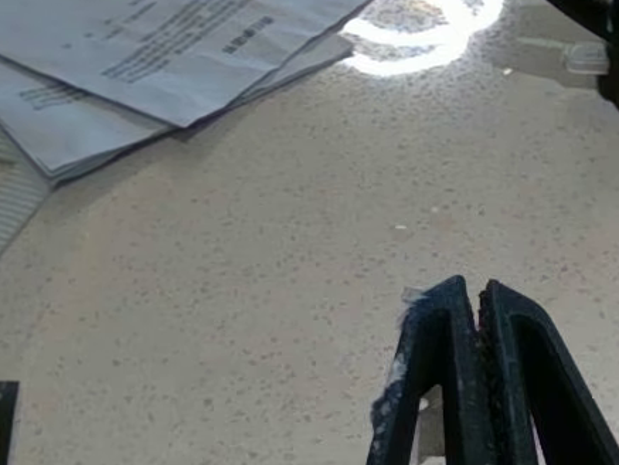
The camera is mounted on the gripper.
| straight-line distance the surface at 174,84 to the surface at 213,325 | 7.5 inches |
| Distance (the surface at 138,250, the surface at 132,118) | 4.1 inches |
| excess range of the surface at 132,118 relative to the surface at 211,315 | 4.2 inches |
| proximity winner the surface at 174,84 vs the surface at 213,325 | the surface at 213,325 |
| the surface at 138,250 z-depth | 19.6 inches |
